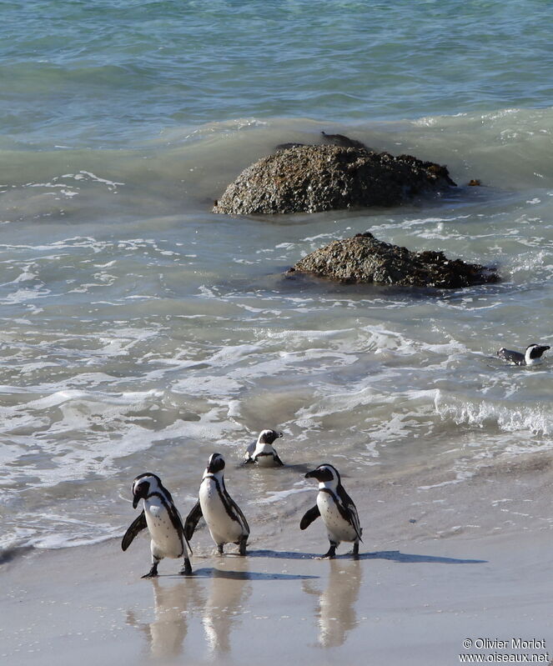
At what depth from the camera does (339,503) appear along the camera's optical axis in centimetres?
1066

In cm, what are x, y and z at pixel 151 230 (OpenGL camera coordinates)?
(-165, 136, -2650)

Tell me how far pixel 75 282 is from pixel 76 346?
4372 millimetres

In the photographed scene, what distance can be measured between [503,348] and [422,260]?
4870mm

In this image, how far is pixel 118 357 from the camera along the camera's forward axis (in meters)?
17.5

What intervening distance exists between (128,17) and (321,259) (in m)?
36.8

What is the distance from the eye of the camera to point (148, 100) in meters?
42.4

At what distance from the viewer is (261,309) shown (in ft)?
65.8

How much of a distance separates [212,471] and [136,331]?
25.6 feet

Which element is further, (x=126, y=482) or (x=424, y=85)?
(x=424, y=85)

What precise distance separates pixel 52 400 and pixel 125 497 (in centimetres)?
311

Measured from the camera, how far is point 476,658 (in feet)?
23.8

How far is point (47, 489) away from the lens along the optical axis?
12.5 meters

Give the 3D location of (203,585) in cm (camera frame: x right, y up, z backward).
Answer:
(-36, -124, -980)

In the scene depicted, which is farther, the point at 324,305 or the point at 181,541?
the point at 324,305

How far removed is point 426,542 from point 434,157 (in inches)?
919

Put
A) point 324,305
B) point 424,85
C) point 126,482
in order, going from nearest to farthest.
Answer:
point 126,482 → point 324,305 → point 424,85

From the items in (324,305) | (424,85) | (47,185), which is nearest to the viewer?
(324,305)

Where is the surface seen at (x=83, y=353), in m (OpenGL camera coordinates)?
(-1.70, -0.18, -17.66)

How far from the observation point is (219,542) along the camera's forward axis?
10.8 m

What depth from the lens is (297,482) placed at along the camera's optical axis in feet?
42.2

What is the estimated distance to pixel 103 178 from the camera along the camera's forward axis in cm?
3159
